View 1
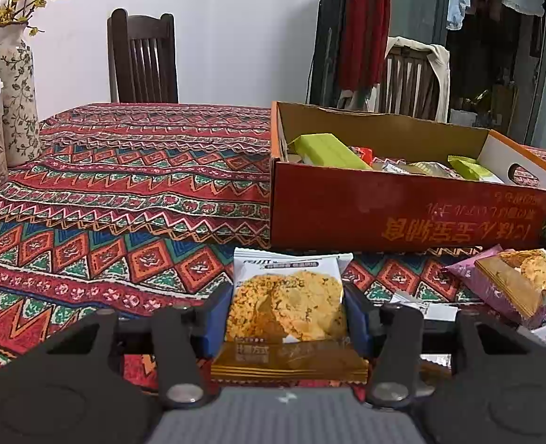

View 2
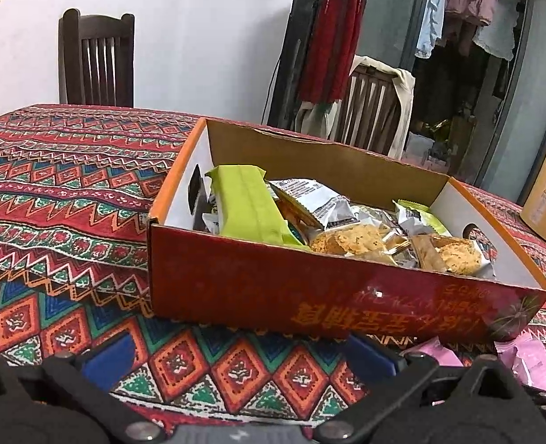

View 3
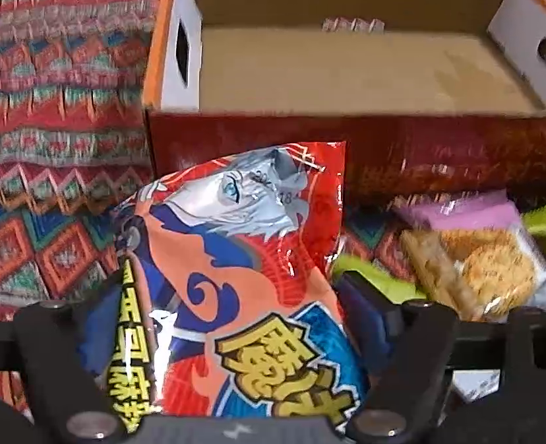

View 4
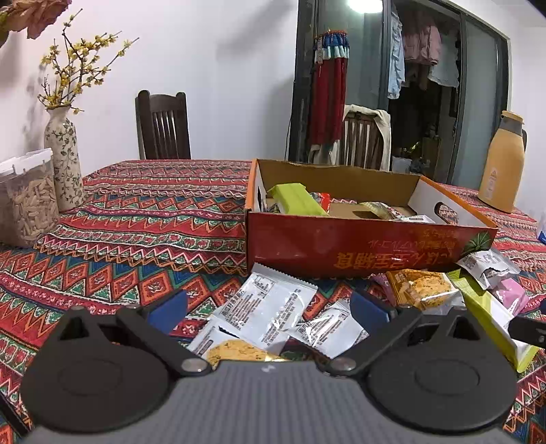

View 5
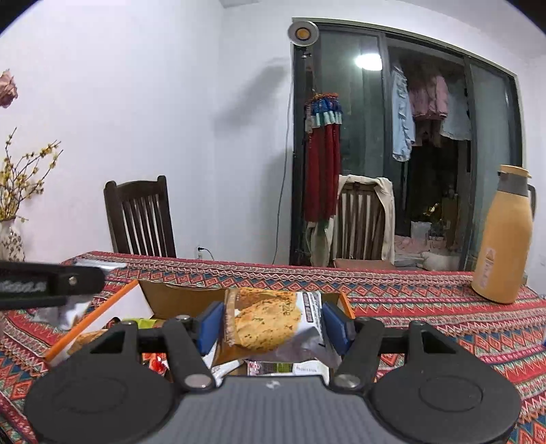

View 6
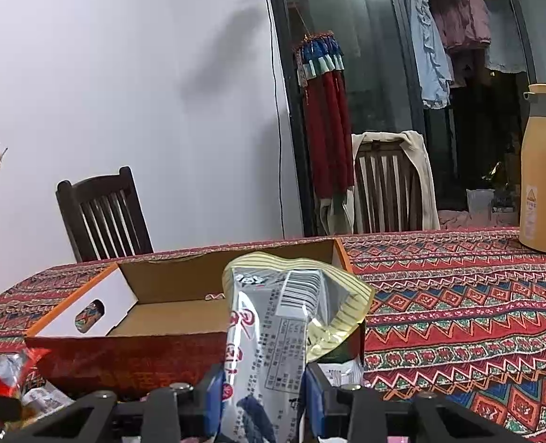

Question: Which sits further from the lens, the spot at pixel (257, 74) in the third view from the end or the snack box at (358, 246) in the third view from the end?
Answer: I think the spot at pixel (257, 74) in the third view from the end.

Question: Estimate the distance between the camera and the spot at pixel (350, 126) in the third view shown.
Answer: Depth: 226 mm.

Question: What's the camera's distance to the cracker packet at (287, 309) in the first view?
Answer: Depth: 136 mm.

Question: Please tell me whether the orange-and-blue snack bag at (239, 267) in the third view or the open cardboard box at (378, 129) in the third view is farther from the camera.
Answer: The open cardboard box, by depth.

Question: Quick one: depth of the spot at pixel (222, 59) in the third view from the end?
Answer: About 1574 mm.

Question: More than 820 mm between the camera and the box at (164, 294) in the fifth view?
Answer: No.

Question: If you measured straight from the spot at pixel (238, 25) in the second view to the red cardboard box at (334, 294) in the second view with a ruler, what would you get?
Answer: That's roughly 1807 mm.

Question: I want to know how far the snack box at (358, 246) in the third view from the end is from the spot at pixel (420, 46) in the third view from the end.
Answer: I'd say 3125 mm.

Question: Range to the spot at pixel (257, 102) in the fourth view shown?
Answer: The spot at pixel (257, 102) in the fourth view shown sits about 1745 mm away.

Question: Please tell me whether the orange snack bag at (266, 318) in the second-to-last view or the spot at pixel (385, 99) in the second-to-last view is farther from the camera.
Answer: The spot at pixel (385, 99) in the second-to-last view is the farther one.

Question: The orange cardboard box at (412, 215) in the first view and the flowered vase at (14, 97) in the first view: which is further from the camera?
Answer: The flowered vase lies farther out.

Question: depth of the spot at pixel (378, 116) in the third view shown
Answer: Roughly 222 mm from the viewpoint.

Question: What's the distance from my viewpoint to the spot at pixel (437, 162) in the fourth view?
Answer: Its depth is about 3192 mm.

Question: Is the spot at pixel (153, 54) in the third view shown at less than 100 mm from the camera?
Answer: No.

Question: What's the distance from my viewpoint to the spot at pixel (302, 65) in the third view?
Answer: Maybe 376 mm.

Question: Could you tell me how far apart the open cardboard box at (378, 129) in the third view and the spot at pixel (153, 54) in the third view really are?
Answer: Roughly 124 mm.

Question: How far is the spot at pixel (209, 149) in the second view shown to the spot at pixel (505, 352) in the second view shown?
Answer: Estimated: 353 mm.

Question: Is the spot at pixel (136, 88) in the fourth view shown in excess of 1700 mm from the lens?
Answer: No.

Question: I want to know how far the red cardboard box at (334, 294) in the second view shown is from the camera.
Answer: The red cardboard box at (334, 294) in the second view shown sits about 183 mm away.

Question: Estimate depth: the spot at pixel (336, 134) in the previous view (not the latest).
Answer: Around 1328 mm.

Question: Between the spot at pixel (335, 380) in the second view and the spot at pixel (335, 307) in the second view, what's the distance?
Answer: 45 mm or so.

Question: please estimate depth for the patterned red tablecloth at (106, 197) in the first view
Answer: Maybe 322 mm.

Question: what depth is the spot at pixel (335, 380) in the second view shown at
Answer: Somewhere near 181 mm.

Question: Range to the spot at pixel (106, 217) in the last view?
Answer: About 1117 mm.

